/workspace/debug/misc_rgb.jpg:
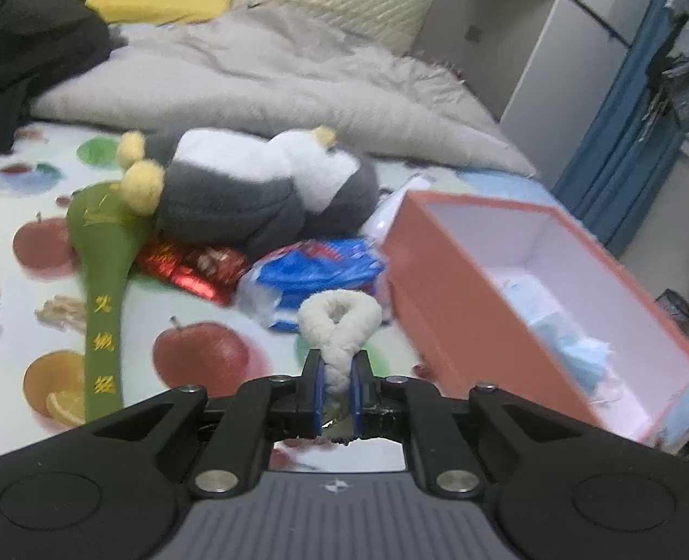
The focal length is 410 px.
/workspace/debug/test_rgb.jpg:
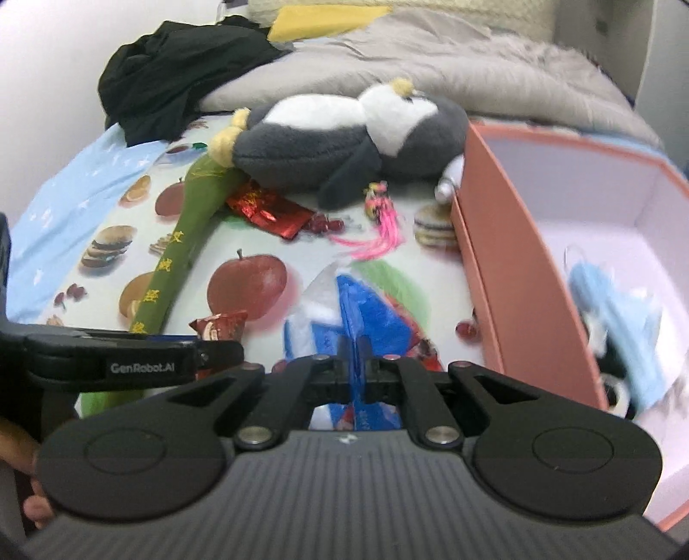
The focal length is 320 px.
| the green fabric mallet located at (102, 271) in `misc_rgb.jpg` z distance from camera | 31.6 cm. |
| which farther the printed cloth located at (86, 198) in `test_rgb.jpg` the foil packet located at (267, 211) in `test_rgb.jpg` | The printed cloth. |
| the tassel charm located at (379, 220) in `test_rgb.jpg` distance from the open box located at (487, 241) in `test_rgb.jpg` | 13.8 cm. |
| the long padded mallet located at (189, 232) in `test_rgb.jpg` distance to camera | 31.8 cm. |
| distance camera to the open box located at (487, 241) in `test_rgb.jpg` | 24.3 cm. |
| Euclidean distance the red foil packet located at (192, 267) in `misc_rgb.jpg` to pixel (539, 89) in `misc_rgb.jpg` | 208.3 cm. |
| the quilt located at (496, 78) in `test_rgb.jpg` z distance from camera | 50.7 cm. |
